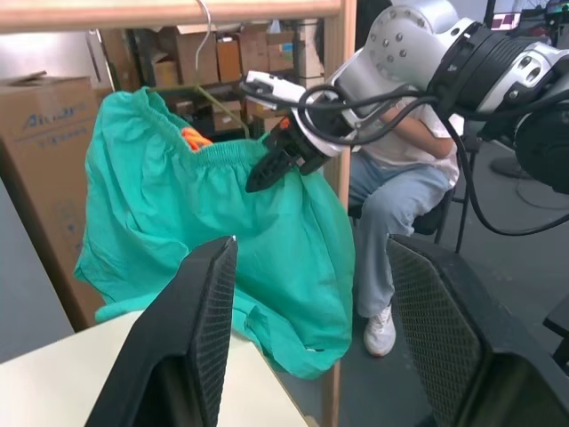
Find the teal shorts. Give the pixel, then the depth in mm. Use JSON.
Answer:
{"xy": [222, 222], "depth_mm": 410}

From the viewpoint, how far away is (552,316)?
1.847 feet

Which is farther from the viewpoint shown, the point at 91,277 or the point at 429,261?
the point at 91,277

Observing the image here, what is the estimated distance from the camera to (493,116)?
0.269 metres

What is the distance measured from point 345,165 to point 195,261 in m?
0.451

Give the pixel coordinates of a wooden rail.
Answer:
[133,12]

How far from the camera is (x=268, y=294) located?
0.414 m

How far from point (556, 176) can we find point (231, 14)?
14.21 inches

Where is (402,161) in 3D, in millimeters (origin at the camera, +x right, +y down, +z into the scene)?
(403, -179, 1189)

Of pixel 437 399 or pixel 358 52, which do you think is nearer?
pixel 437 399

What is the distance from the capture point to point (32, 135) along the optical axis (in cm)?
97.8

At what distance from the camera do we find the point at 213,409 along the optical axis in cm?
7.2

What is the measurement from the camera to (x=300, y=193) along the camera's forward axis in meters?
0.382

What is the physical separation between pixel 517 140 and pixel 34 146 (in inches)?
45.35

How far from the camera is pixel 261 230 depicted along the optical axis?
398 millimetres

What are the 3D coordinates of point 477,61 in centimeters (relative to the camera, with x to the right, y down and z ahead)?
(14.4, -11.3, 25.7)

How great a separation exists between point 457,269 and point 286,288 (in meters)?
0.331

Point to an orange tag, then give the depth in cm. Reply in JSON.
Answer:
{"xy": [196, 137], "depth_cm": 41.6}

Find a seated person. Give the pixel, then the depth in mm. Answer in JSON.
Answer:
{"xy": [399, 169], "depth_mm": 1196}

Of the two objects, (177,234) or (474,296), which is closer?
(474,296)

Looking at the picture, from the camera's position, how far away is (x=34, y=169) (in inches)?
39.11
